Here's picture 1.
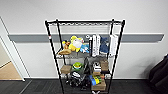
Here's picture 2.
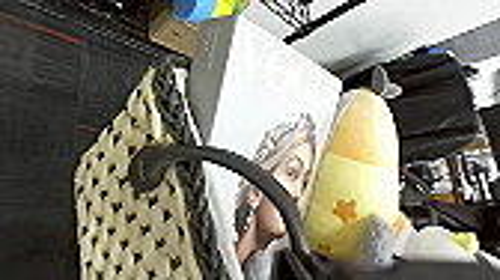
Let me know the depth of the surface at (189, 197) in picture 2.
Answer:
About 6.3 inches.
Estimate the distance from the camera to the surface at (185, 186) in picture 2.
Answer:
About 6.5 inches.
